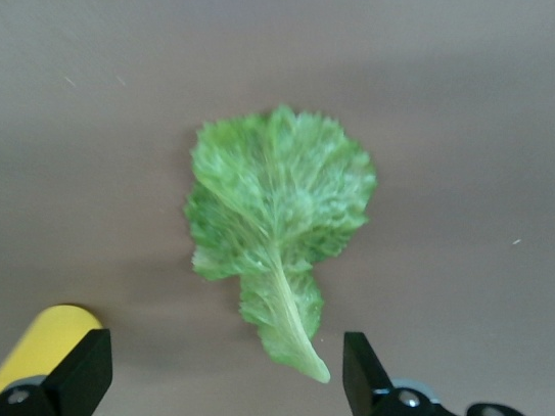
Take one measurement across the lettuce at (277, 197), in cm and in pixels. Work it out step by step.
True size ≈ 13.7 cm
Edges: (247, 321), (297, 115)
Size in pixels = √((297 − 247)² + (321 − 115)²) = 212 px
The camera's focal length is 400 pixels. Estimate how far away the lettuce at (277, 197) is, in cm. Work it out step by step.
Distance = focal length × true size / size in pixels = 400 × 13.7 / 212 = 25.8 cm
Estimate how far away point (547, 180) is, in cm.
25.6
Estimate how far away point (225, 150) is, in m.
0.225
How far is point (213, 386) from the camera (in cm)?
30.5
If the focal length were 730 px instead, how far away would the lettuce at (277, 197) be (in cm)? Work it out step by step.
Distance = focal length × true size / size in pixels = 730 × 13.7 / 212 = 47.2 cm
